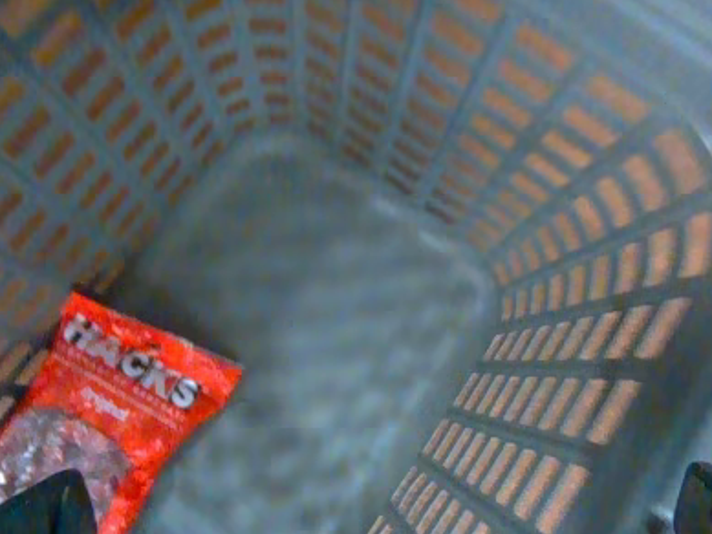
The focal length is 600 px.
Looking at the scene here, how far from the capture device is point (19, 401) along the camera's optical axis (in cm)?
38.3

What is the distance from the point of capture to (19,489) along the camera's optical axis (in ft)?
1.154

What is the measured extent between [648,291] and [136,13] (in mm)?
252

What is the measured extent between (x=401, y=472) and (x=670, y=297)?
8.89 inches

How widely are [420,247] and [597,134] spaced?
0.191 metres

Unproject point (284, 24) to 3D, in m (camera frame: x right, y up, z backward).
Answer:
(-0.037, 0.128, -0.322)

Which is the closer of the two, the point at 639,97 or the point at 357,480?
the point at 639,97

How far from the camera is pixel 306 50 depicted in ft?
1.103

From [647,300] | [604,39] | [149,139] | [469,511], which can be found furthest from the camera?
[149,139]

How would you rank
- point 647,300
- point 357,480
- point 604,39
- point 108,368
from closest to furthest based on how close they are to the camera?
point 604,39 → point 647,300 → point 108,368 → point 357,480

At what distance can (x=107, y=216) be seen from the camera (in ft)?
1.150

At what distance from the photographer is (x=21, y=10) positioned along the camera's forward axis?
228 mm

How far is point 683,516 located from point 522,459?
16.1 cm

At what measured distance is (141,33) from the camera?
28.6 centimetres

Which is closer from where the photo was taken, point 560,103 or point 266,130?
point 560,103

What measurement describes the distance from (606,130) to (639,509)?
0.493 feet

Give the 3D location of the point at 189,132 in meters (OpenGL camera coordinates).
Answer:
(-0.100, 0.081, -0.370)

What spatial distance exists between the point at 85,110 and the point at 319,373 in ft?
0.703

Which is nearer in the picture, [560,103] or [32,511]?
[32,511]

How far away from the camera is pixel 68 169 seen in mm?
299

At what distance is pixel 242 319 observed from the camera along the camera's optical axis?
41.2 cm

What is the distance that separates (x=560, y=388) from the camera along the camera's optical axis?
0.835 ft

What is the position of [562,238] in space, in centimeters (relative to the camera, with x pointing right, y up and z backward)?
(11.2, 1.5, -31.5)
